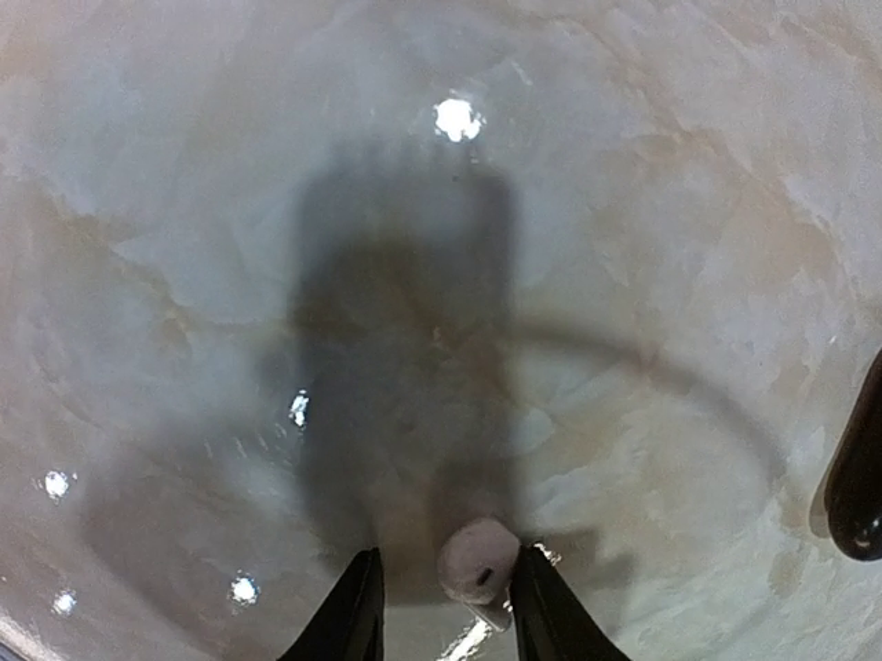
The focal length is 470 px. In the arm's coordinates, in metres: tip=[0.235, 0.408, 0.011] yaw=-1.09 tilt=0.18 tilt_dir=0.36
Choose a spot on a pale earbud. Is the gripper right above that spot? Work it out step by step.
Pale earbud: pixel (478, 559)
Where the gripper would land: (448, 570)
Offset right in the picture ~ 0.006 m
Offset up in the picture ~ 0.006 m
Picture right, in the arm's axes = (cos(yaw), sin(yaw)) = (cos(-1.09), sin(-1.09)) = (0.462, -0.887)
Picture up, in the arm's axes = (-sin(yaw), cos(yaw)) = (0.887, 0.462)
Move = offset right * picture right + offset up * picture up = 0.006 * (0.462, -0.887) + 0.006 * (0.887, 0.462) = (0.008, -0.003) m
New position = tip + move = (0.235, 0.408) + (0.008, -0.003) = (0.243, 0.405) m
Distance to move = sqrt(0.008**2 + (-0.003)**2) = 0.009 m
Lined up (within 0.02 m)? 0.009 < 0.02, so yes
